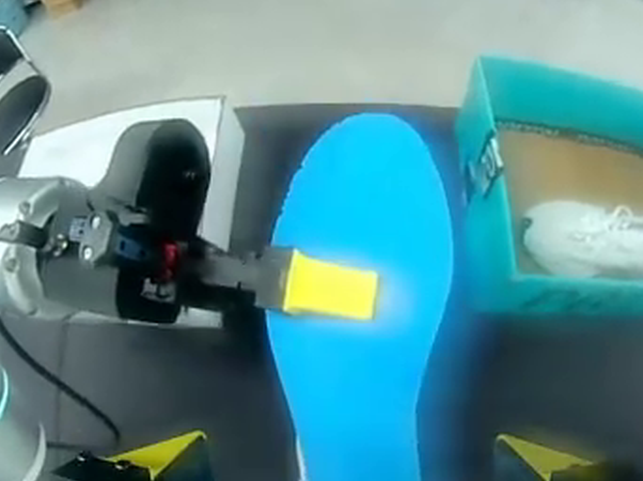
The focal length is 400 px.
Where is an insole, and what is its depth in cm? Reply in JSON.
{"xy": [365, 203], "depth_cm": 18.9}
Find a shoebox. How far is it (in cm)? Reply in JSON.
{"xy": [546, 134], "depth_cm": 52.7}
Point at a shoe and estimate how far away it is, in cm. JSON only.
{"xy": [570, 237], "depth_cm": 42.8}
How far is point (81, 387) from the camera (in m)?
0.48
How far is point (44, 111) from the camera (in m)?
0.92
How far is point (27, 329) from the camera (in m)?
0.50
